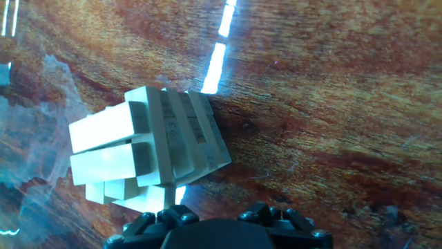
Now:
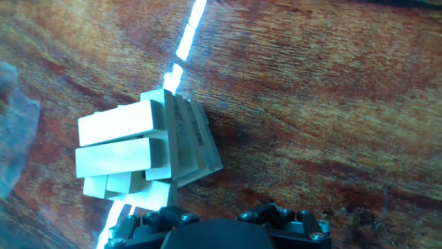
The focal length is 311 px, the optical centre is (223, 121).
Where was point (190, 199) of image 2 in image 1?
[201, 195]
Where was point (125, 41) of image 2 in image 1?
[126, 30]
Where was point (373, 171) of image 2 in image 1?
[402, 162]
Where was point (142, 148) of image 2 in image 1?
[125, 155]
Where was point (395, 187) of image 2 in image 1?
[432, 182]
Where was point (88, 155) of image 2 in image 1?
[81, 163]
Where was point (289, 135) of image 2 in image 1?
[300, 122]
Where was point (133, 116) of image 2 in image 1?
[115, 121]
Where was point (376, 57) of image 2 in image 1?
[402, 18]
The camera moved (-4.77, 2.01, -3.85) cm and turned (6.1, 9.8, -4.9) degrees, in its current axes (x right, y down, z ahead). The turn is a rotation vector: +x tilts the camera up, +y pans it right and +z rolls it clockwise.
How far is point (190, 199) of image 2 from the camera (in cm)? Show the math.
In image 1: (201, 195)
Lens distortion: small
Without the rotation = (201, 195) rotated by (-6.1, -9.8, 4.9) degrees = (137, 229)
Disparity in x = 137 - 190 = -53 px
Pixels from centre = 137 - 223 = -86 px
Depth = (focal length × move right - pixels from centre × move ahead) / disparity = (311 × (-4.77) - (-86) × (-3.85)) / (-53) = (-1483.47 - 331.1) / (-53) = -1814.57 / (-53) = 34.2 cm
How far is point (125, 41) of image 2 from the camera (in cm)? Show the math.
In image 1: (126, 30)
Lens distortion: small
Without the rotation = (126, 30) rotated by (-6.1, -9.8, 4.9) degrees = (75, 50)
Disparity in x = 75 - 125 = -50 px
Pixels from centre = 75 - 223 = -148 px
Depth = (focal length × move right - pixels from centre × move ahead) / disparity = (311 × (-4.77) - (-148) × (-3.85)) / (-50) = (-1483.47 - 569.8) / (-50) = -2053.27 / (-50) = 41.1 cm
